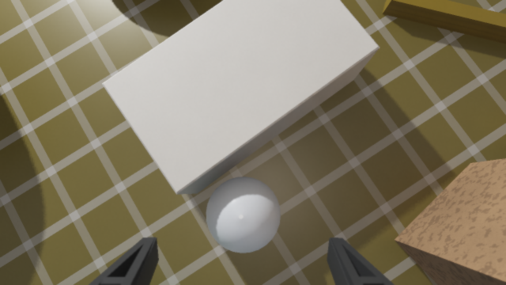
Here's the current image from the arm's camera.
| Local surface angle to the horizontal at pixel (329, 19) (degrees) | 0 |
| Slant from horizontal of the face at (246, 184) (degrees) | 53 |
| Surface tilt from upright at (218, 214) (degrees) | 55 |
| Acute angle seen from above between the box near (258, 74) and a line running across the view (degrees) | 36 |
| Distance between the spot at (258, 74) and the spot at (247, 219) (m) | 0.070 |
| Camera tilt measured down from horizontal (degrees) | 81 |
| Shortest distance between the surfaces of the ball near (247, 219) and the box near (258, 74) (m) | 0.006 |
